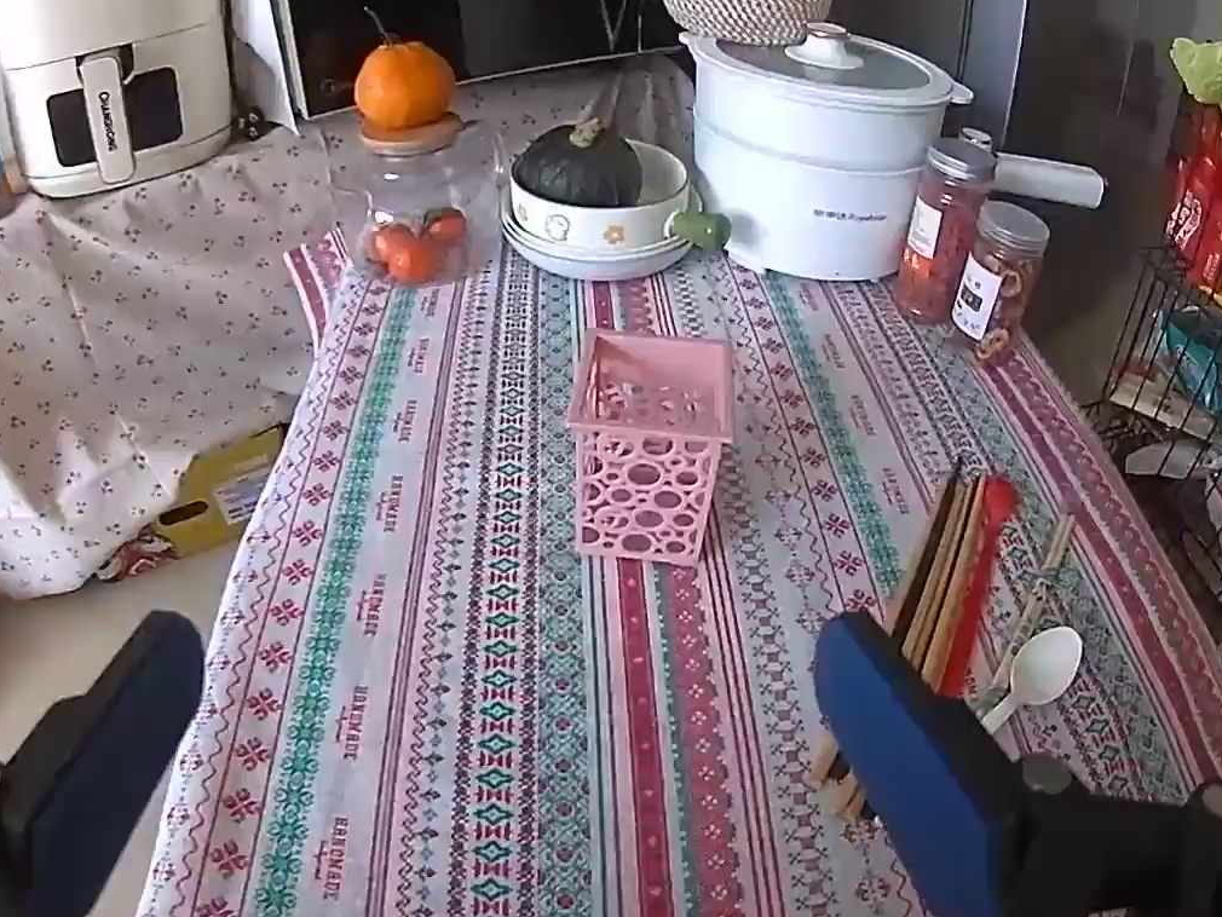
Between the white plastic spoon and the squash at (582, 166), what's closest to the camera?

For the white plastic spoon versus the squash at (582, 166), closer to the camera is the white plastic spoon.

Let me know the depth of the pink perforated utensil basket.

The camera sees the pink perforated utensil basket at a depth of 359 millimeters.

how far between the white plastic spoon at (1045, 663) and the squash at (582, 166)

Going straight from the white plastic spoon at (1045, 663) to the squash at (582, 166) covers 476 millimeters.

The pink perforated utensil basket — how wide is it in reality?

Edge to edge, the pink perforated utensil basket spans 68 millimeters.

